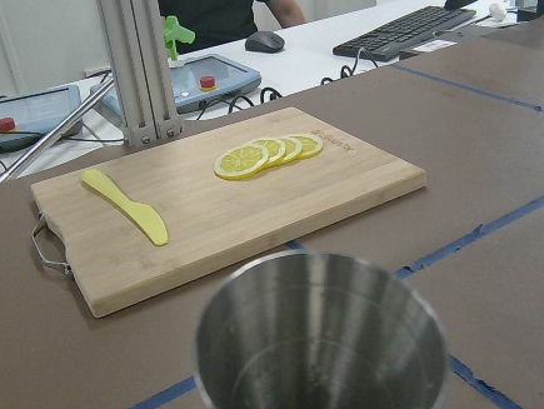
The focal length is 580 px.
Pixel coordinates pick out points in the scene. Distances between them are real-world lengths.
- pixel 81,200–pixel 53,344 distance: 18.0 centimetres.
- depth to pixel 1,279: 48.9 centimetres.
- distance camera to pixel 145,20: 64.0 centimetres.
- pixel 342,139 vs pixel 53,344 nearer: Pixel 53,344.
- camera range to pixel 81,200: 55.9 centimetres.
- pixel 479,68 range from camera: 85.7 centimetres.
